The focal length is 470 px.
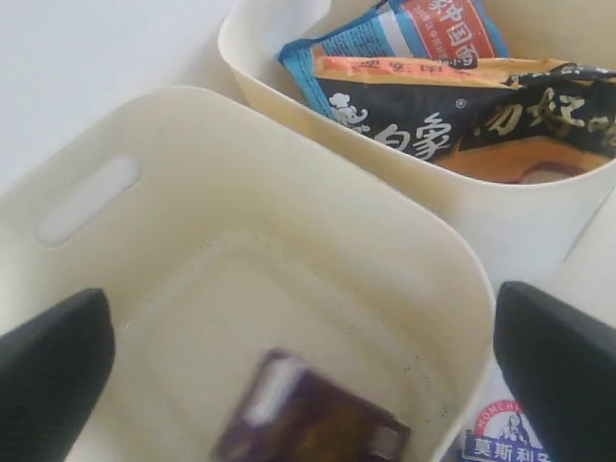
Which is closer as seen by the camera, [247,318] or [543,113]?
[543,113]

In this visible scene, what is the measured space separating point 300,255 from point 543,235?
0.167m

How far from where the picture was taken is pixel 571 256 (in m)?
0.318

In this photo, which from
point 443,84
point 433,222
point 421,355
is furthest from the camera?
point 421,355

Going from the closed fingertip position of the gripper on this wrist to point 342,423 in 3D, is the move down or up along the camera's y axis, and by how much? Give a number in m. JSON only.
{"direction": "down", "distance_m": 0.095}

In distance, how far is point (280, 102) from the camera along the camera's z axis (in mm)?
262

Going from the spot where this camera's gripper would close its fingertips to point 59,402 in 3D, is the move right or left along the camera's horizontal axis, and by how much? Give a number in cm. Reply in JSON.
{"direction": "left", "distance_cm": 4.2}

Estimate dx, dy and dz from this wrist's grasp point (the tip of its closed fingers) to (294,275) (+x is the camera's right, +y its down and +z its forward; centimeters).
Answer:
(-1.1, 1.6, 22.6)

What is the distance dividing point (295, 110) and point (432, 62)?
0.260 feet

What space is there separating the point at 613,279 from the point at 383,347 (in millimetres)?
152

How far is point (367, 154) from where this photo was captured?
239mm

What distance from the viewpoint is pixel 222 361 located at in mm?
323

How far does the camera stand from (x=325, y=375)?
0.994 ft

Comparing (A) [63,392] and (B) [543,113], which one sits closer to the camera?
(A) [63,392]

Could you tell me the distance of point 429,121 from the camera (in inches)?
9.81

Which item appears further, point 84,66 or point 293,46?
point 293,46

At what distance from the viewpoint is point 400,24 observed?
0.300 metres

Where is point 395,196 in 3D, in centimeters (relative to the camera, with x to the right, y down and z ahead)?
(4.0, -0.6, 21.0)

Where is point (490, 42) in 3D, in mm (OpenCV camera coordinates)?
(111, -100, 288)

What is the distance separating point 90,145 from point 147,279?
0.118 metres

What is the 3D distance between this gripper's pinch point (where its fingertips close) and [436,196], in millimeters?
126

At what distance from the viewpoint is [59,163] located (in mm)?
262

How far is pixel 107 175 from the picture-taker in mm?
288

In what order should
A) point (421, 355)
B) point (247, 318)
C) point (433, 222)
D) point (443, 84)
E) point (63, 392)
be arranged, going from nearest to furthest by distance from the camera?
point (63, 392) < point (433, 222) < point (443, 84) < point (421, 355) < point (247, 318)

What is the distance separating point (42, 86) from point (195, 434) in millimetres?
219

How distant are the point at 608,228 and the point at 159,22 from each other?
0.316m

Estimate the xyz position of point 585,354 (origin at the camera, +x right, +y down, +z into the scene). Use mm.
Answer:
(44, 23, 75)
